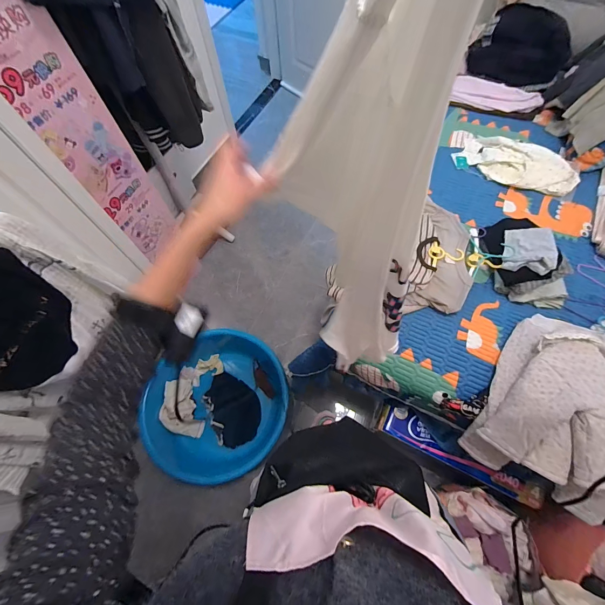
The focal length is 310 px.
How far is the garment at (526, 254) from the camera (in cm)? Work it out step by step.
Opposite edges: (501, 255), (558, 255)
Physical size ≈ 17.7 cm
Size in the image = 558 − 501 = 57 px
Distance = focal length × physical size / size in the image = 310 × 17.7 / 57 = 96.3 cm
